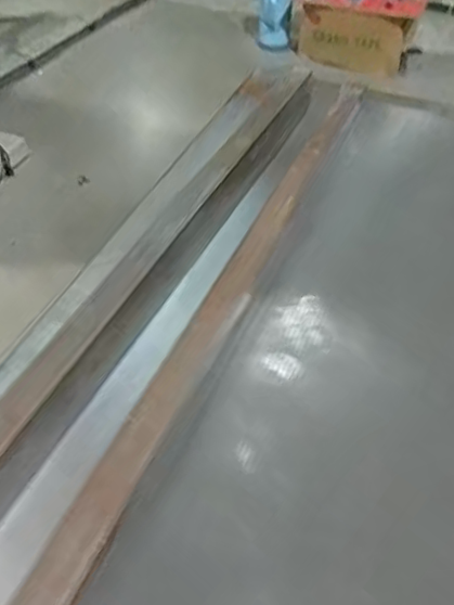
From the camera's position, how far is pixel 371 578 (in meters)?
0.511

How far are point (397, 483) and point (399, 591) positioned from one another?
0.299ft

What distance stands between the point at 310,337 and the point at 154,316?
0.675ft

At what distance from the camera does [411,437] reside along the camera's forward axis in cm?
60.0

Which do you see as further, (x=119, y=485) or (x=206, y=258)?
(x=206, y=258)

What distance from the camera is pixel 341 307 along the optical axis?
744 millimetres

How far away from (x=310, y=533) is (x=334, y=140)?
0.643 meters

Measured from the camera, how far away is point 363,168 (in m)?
0.959

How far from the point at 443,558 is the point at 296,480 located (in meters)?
0.133

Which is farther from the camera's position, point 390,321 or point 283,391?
point 390,321

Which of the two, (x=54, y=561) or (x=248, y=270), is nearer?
(x=54, y=561)

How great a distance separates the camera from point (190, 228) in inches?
32.56

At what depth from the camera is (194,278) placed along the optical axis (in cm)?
87.0

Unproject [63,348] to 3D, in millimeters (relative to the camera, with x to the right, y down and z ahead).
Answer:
(-164, 46, 655)

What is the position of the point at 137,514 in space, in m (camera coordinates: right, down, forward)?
(-0.075, 0.177, 0.544)

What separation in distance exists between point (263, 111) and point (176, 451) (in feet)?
2.083

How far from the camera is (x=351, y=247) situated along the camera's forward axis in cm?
82.1

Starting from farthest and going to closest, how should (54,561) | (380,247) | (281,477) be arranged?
(380,247)
(281,477)
(54,561)

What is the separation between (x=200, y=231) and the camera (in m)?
0.888

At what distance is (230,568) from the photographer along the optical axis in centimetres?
52.1

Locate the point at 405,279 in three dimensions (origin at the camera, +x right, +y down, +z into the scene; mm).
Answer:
(209, -27, 775)

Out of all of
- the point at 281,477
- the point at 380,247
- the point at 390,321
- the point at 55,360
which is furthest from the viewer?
the point at 380,247

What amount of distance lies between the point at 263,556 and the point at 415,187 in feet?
1.955
